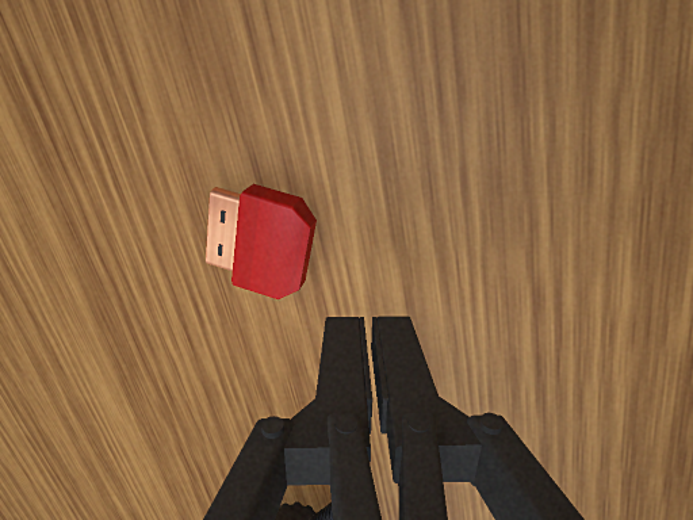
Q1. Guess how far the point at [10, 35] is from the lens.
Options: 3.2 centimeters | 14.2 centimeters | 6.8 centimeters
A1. 14.2 centimeters

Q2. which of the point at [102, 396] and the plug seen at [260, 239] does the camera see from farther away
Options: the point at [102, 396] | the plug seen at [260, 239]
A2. the point at [102, 396]

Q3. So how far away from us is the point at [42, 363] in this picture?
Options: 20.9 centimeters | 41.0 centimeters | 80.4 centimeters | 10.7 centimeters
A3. 20.9 centimeters

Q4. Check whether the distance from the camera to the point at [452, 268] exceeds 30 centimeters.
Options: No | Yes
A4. No

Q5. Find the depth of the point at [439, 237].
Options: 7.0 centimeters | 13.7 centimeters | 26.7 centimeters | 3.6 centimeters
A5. 13.7 centimeters

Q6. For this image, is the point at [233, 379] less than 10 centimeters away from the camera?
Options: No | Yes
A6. No

